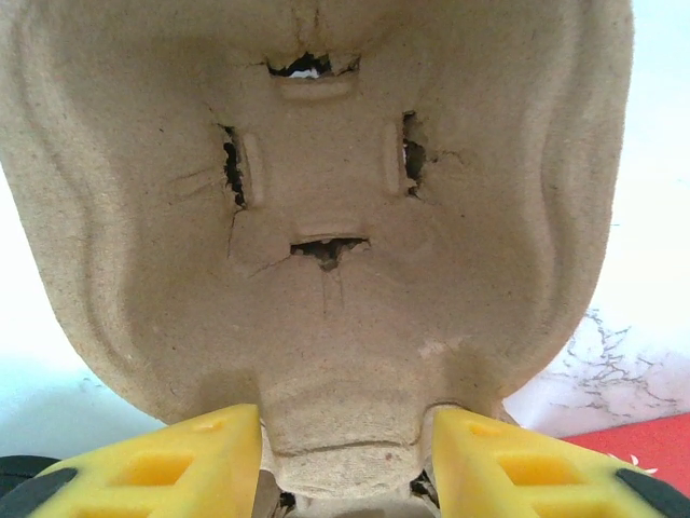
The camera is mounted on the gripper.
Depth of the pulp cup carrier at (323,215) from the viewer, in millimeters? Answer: 117
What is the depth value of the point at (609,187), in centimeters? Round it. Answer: 7
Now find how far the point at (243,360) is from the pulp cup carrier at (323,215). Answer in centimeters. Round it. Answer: 5
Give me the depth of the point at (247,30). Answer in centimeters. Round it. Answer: 9
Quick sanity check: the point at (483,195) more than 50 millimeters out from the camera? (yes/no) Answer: yes
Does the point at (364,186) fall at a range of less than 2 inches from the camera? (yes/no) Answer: no
